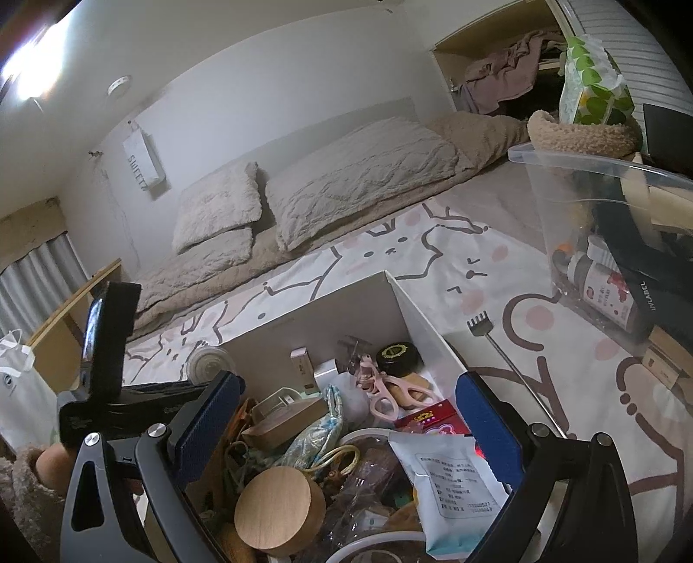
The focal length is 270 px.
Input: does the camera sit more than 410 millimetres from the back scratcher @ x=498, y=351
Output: No.
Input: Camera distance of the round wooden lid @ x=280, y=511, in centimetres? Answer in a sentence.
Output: Along the camera's viewing axis, the round wooden lid @ x=280, y=511 is 11.9 centimetres out.
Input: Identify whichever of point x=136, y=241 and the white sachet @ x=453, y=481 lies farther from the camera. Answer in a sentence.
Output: Comparing how far point x=136, y=241 and the white sachet @ x=453, y=481 are from the camera, the farther is point x=136, y=241.
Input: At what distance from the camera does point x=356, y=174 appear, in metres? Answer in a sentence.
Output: The estimated depth of point x=356, y=174 from the camera is 0.784 metres.
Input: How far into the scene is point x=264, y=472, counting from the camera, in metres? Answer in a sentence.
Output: The z-distance from the camera to point x=264, y=472 is 0.154 metres.
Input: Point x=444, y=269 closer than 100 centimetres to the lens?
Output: Yes.
